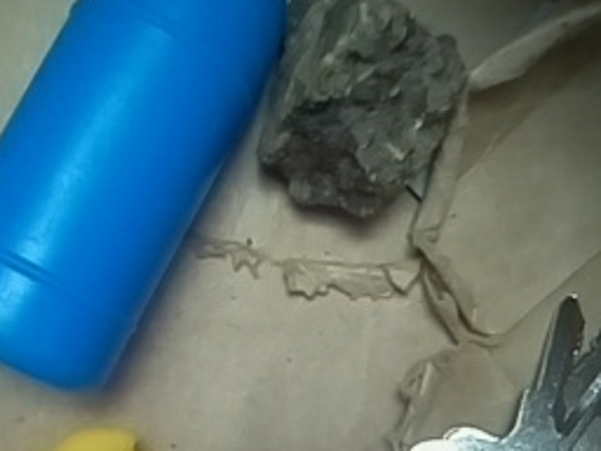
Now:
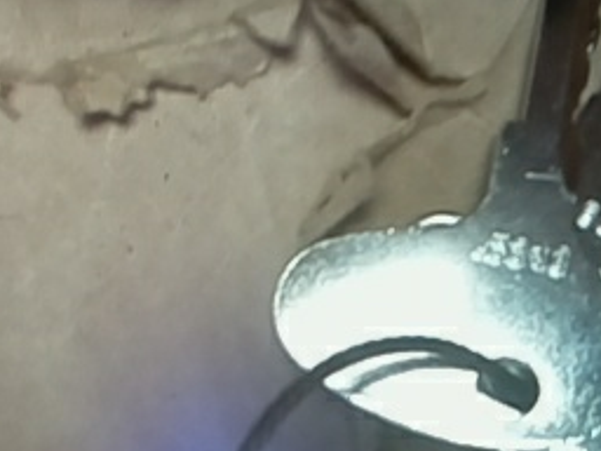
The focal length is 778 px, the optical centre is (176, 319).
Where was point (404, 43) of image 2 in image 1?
[464, 311]
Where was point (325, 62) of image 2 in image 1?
[421, 302]
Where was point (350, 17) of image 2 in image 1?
[442, 288]
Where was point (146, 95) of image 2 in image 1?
[325, 289]
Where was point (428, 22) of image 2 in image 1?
[480, 299]
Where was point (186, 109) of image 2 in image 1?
[342, 302]
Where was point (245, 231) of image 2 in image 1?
[351, 374]
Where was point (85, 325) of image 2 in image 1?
[255, 394]
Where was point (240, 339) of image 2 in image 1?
[329, 428]
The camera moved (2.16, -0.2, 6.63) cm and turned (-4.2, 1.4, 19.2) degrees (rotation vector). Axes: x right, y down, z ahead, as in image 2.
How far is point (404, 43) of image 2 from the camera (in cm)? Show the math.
Same point in image 1: (464, 311)
Lens distortion: small
Without the rotation = (464, 311) rotated by (4.2, -1.4, -19.2) degrees = (417, 164)
Parallax in y = 164 - 43 = 121 px
Pixels from centre = 164 - 319 = -155 px
Depth = (focal length · move down - pixels from centre · move ahead) / parallax = (778 · (-0.2) - (-155) · 6.63) / 121 = (-155.6 - (-1027.65)) / 121 = 872.05 / 121 = 7.2 cm
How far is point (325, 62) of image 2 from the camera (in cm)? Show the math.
Same point in image 1: (421, 302)
Lens distortion: small
Without the rotation = (421, 302) rotated by (4.2, -1.4, -19.2) degrees = (374, 169)
Parallax in y = 169 - 62 = 107 px
Pixels from centre = 169 - 319 = -150 px
Depth = (focal length · move down - pixels from centre · move ahead) / parallax = (778 · (-0.2) - (-150) · 6.63) / 107 = (-155.6 - (-994.5)) / 107 = 838.9 / 107 = 7.8 cm
